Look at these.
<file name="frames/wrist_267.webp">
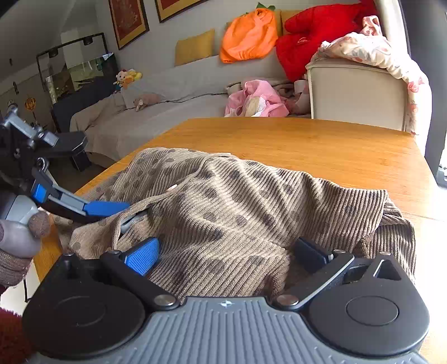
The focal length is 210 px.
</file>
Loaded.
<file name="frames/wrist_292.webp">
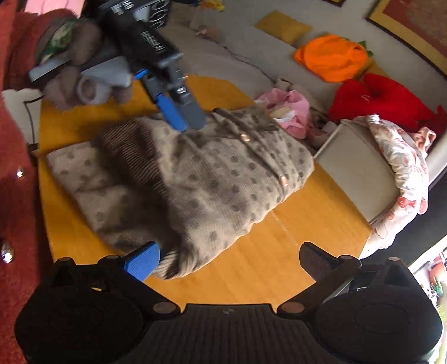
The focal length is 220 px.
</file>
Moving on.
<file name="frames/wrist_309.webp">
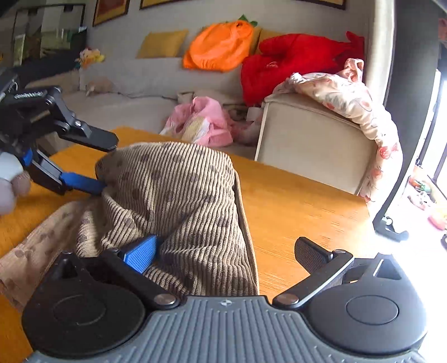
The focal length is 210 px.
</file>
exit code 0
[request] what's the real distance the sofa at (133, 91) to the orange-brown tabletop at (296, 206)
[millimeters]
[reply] approximately 1416 mm
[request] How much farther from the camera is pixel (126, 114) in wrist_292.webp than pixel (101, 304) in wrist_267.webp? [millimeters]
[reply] 265 mm
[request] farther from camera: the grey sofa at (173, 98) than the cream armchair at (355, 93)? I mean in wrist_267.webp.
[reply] yep
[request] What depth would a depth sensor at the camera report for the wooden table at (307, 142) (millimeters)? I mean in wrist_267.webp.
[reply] approximately 319 mm
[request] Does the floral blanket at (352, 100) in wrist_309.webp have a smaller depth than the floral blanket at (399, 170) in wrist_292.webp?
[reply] yep
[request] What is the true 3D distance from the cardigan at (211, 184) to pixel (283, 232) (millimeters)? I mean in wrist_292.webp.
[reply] approximately 125 mm
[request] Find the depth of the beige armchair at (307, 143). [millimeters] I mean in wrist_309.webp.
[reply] approximately 375 mm
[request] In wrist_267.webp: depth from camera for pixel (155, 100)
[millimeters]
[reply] approximately 1520 mm
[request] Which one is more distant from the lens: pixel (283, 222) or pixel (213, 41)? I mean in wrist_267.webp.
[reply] pixel (213, 41)
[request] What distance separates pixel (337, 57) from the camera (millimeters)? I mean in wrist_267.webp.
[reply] approximately 364 mm
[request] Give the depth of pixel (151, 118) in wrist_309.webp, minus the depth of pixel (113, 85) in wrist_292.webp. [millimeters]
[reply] 569 mm
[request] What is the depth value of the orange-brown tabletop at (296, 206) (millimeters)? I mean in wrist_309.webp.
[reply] approximately 286 mm
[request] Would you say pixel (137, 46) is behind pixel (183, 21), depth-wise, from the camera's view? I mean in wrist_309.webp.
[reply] yep
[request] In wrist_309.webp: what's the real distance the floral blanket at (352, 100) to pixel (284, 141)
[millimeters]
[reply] approximately 161 mm
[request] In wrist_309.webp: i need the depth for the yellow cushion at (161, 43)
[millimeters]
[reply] approximately 1177 mm
